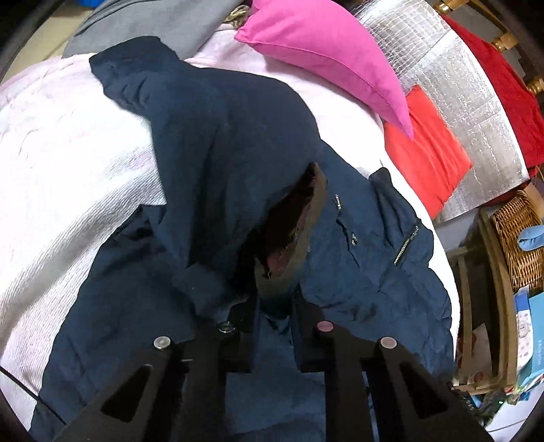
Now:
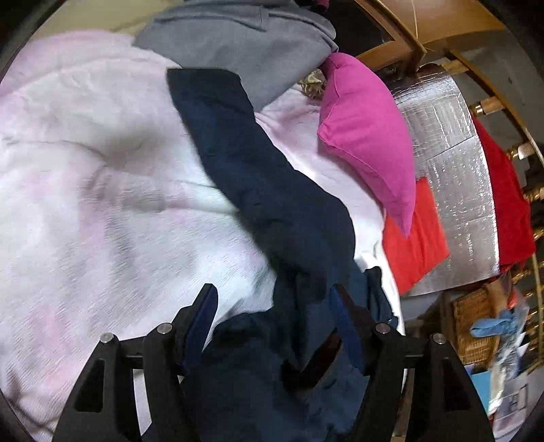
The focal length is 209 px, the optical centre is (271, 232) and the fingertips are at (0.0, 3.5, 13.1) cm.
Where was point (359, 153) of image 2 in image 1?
[295, 42]
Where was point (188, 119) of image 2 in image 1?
[104, 80]
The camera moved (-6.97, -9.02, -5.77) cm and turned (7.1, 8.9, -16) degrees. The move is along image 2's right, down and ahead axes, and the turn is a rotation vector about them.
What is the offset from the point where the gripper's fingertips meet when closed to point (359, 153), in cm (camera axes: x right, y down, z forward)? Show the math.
Match in image 1: (295, 42)
Lens distortion: too large to triangulate
Depth by eye ~ 27.8 cm
Right of the camera ~ 13.2 cm
Down from the camera ~ -12.0 cm
From the fingertips = (right, down, depth) - fingertips = (13.2, -12.0, 27.8) - (0.0, 3.5, 13.1) = (13.2, -15.5, 14.7) cm
Would the fingertips close on that exact spot? no
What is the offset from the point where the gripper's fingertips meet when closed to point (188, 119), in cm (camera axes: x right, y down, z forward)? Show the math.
Match in image 1: (104, 80)
Lens distortion: too large to triangulate
Depth by eye ~ 17.4 cm
Right of the camera ~ -8.3 cm
Down from the camera ~ -11.3 cm
From the fingertips = (right, down, depth) - fingertips = (-8.3, -11.3, 17.4) - (0.0, 3.5, 13.1) = (-8.3, -14.8, 4.3) cm
Would the fingertips close on that exact spot? no
